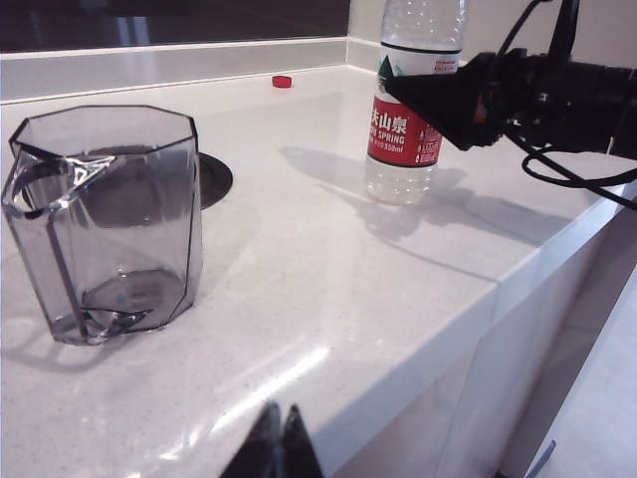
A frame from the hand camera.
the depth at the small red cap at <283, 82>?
74.5 cm
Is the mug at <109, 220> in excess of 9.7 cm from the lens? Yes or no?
yes
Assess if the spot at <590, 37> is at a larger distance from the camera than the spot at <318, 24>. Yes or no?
no
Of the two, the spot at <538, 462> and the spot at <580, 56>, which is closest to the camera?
the spot at <580, 56>
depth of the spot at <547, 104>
30.8 cm
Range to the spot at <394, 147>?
38.1 cm
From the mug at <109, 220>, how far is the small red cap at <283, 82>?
60.9 cm
